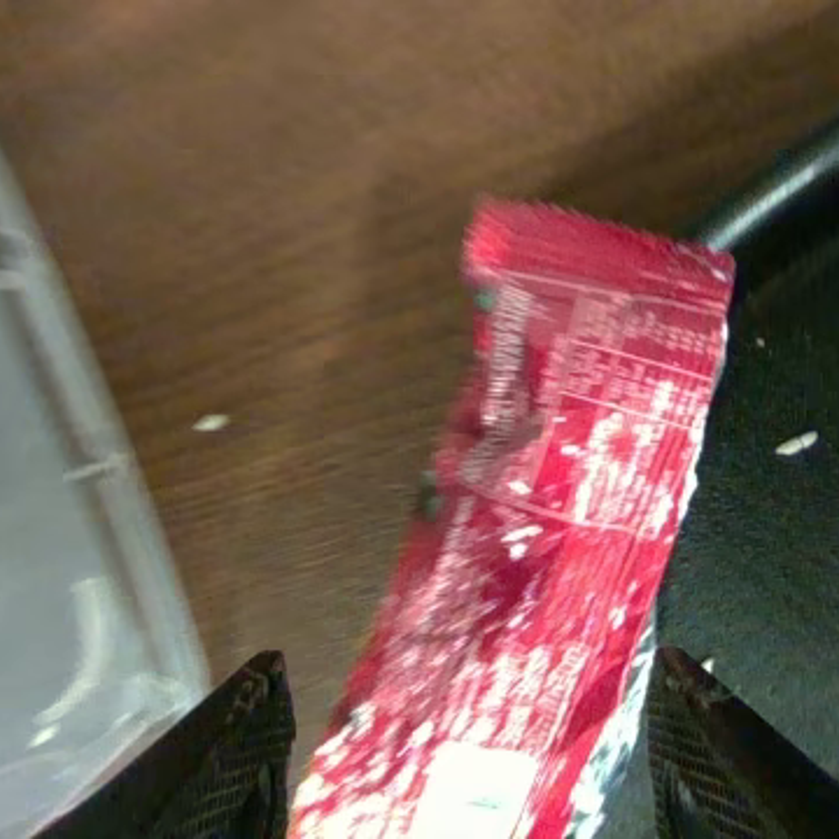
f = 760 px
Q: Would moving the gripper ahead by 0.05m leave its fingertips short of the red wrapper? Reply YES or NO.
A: NO
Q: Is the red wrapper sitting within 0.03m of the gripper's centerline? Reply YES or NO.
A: YES
